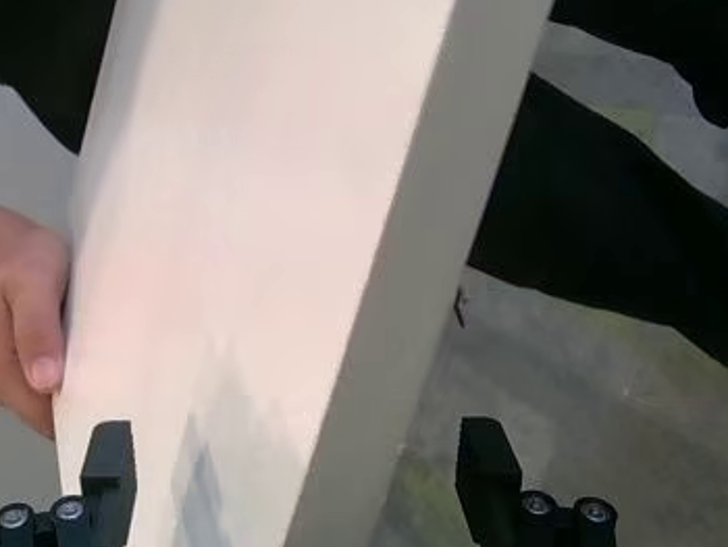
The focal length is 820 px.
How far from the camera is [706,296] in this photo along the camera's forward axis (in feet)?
2.476

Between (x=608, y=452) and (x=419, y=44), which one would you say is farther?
(x=608, y=452)

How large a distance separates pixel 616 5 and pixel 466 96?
69.0cm

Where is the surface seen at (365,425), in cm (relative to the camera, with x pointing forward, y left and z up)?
(13.3, 0.0, -2.4)

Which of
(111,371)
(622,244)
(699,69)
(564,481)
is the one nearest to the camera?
(111,371)

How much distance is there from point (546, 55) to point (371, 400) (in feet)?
4.390

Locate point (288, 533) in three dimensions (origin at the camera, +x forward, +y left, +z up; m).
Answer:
(0.135, 0.013, -0.043)

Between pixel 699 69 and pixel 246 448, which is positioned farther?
pixel 699 69

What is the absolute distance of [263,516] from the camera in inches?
5.66

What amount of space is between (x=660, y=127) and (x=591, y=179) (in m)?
0.541

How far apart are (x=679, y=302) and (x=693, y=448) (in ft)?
1.132

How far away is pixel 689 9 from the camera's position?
2.494ft

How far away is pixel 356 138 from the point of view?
13.4cm

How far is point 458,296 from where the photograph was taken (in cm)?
148.3

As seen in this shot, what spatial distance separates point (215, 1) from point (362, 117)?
127 millimetres

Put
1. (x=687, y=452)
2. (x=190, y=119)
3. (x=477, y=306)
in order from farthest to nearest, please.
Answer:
1. (x=477, y=306)
2. (x=687, y=452)
3. (x=190, y=119)

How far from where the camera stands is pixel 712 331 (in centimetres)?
78.3

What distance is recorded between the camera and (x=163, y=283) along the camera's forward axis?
23.2cm

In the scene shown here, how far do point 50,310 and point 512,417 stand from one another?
1.036 meters

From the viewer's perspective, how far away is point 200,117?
228 mm

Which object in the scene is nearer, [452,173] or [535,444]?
[452,173]

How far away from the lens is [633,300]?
0.739m

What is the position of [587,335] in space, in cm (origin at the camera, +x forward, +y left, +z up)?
(120.4, -30.8, -8.6)
